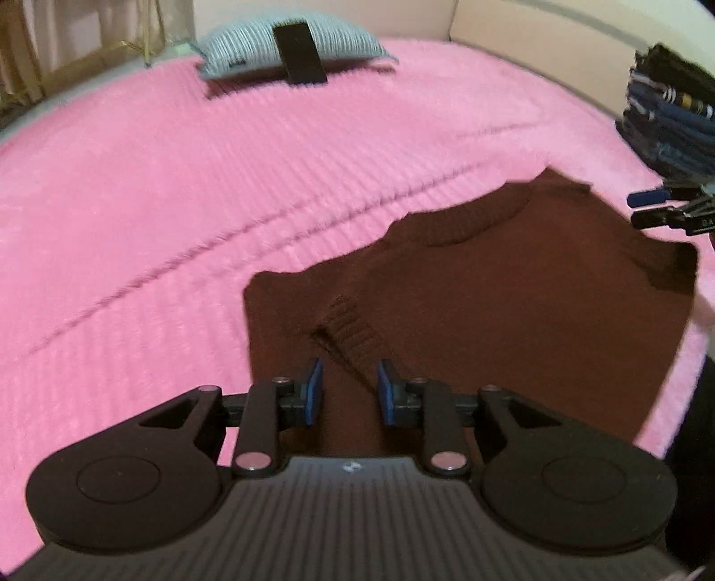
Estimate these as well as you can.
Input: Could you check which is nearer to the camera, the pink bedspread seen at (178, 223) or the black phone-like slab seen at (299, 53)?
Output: pink bedspread
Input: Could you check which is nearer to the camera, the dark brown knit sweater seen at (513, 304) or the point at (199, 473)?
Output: point at (199, 473)
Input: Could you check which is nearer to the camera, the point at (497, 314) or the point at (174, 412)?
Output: point at (174, 412)
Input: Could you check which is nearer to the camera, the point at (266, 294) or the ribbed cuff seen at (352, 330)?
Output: ribbed cuff seen at (352, 330)
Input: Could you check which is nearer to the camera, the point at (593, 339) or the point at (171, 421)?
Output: point at (171, 421)
